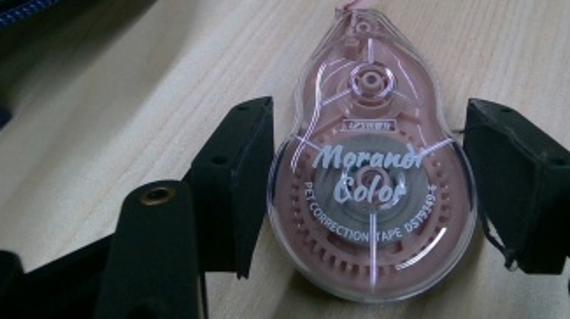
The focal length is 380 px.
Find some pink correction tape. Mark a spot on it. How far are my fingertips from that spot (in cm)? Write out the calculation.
Where the fingertips would meet: at (371, 134), depth ≈ 11.4 cm
Pink correction tape: at (372, 193), depth ≈ 7.6 cm
Ahead = object depth - fingertip depth = 7.6 - 11.4 = -3.8 cm
Right of the fingertips ≈ -0.3 cm
Down from the fingertips ≈ 0.9 cm
Distance = sqrt(ahead^2 + right^2 + down^2) = sqrt((-3.8)^2 + (-0.3)^2 + 0.9^2) = 3.9 cm
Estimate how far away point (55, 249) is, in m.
0.100
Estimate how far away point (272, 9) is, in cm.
13.8
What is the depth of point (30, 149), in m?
0.113
